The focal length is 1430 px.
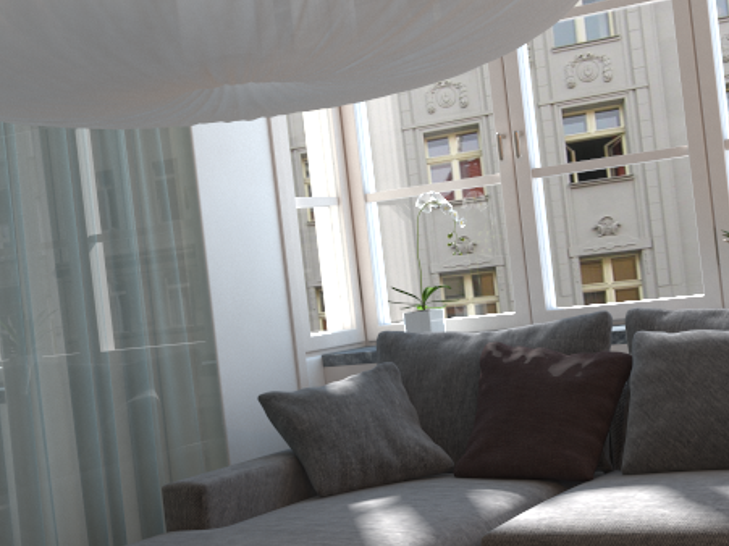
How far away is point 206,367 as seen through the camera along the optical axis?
15.0 ft

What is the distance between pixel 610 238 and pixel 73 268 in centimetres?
6044

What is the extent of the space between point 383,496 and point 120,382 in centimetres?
86

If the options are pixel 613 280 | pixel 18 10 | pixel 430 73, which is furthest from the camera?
pixel 613 280

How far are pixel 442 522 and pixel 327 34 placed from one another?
1.61m

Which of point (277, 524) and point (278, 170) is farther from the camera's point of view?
point (278, 170)

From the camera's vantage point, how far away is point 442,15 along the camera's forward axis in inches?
96.4

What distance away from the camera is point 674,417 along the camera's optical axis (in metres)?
3.95

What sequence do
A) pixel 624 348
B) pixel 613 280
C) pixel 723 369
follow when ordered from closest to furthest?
pixel 723 369 < pixel 624 348 < pixel 613 280

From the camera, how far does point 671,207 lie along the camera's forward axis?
6186 centimetres

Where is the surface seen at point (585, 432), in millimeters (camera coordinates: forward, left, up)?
(4094, -632, -456)

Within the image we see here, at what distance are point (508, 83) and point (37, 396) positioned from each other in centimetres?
210

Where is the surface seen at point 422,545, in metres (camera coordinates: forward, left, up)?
(3.41, -0.14, -0.65)

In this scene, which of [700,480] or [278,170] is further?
[278,170]

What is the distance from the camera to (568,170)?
5.02 metres

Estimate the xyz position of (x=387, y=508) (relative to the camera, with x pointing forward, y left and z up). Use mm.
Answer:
(3848, -61, -635)

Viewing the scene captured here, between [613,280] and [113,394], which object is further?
[613,280]

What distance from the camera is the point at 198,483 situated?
13.0ft

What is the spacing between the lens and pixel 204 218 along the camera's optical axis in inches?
183

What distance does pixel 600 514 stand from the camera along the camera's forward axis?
3506mm

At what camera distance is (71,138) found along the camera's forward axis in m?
4.15

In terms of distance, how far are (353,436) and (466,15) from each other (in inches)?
80.3

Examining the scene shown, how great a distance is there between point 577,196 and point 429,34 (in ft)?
205
